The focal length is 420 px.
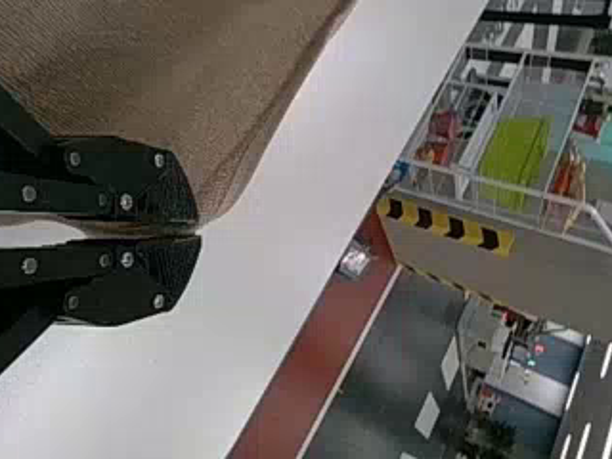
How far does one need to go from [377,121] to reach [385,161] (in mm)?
69

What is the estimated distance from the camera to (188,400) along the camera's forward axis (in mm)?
375

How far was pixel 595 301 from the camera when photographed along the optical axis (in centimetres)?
205.3

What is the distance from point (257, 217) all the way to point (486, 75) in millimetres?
2770

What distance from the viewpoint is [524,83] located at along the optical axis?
2.076 m

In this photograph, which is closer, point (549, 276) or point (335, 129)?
point (335, 129)

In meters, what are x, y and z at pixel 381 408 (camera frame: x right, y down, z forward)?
(0.746, 1.761, 4.036)

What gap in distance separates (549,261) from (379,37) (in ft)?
6.474

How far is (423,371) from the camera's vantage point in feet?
17.007

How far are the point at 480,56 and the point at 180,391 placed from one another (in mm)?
2329

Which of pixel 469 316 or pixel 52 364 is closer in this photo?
pixel 52 364

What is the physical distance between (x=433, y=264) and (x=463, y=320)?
171.26 inches

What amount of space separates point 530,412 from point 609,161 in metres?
11.905

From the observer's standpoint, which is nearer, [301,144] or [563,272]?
[301,144]

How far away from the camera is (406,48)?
0.500 m

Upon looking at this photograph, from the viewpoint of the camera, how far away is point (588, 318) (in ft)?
7.310

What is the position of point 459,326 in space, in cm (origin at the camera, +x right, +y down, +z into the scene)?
(245.5, 154.0, 644.0)

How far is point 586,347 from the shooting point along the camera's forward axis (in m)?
10.600

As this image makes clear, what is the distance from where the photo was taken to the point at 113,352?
29.6 centimetres

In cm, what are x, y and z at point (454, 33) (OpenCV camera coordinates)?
(22.4, -29.6, 60.6)

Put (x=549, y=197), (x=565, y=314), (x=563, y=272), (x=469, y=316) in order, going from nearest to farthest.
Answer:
1. (x=549, y=197)
2. (x=563, y=272)
3. (x=565, y=314)
4. (x=469, y=316)

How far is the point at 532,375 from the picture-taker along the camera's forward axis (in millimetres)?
11174

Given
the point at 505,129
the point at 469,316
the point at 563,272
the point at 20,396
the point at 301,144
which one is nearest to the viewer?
the point at 20,396
